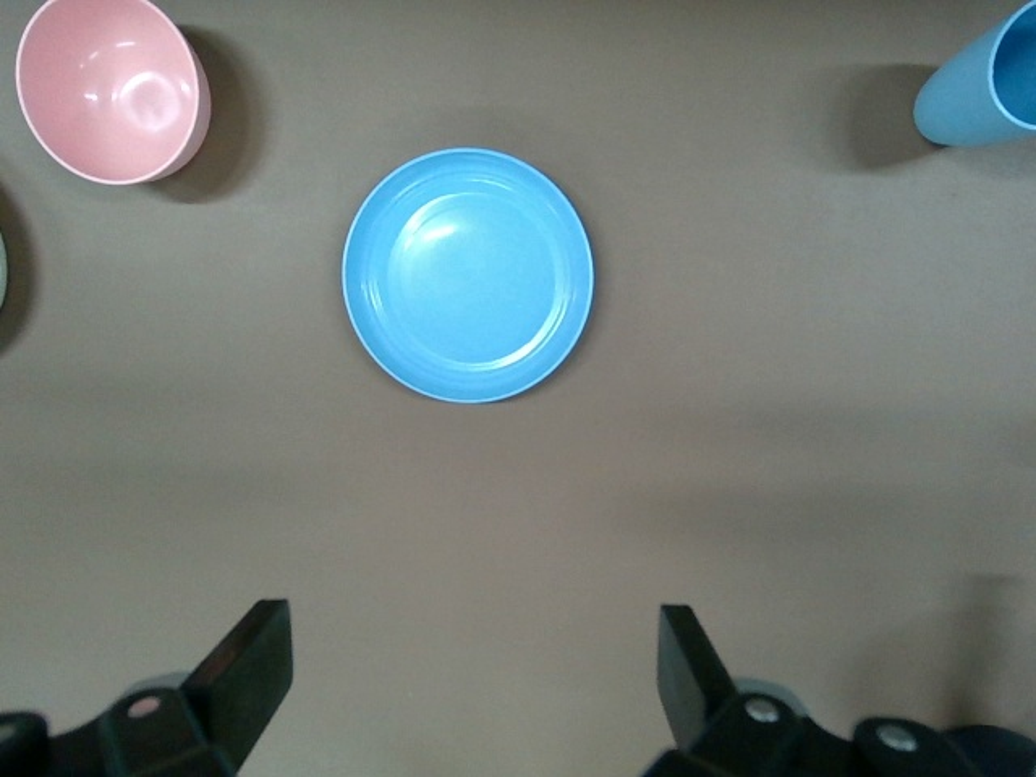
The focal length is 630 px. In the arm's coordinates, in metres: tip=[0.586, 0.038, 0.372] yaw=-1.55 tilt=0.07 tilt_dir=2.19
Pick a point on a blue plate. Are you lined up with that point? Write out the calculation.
Blue plate: at (470, 266)
Where the gripper would land: (530, 392)
Gap right in the image ~ -0.048 m
Gap up in the image ~ 0.106 m
Image right, in the arm's axes = (cos(yaw), sin(yaw)) = (cos(-1.55), sin(-1.55)) = (0.021, -1.000)
Image up, in the arm's axes = (-sin(yaw), cos(yaw)) = (1.000, 0.021)
Move = gap right * image right + gap up * image up = -0.048 * (0.021, -1.000) + 0.106 * (1.000, 0.021) = (0.105, 0.050) m
New position = tip + move = (0.586, 0.038) + (0.105, 0.050) = (0.691, 0.088) m
Length of the move = sqrt(0.105**2 + 0.050**2) = 0.116 m
Lined up (within 0.02 m)? 0.116 >= 0.02, so no
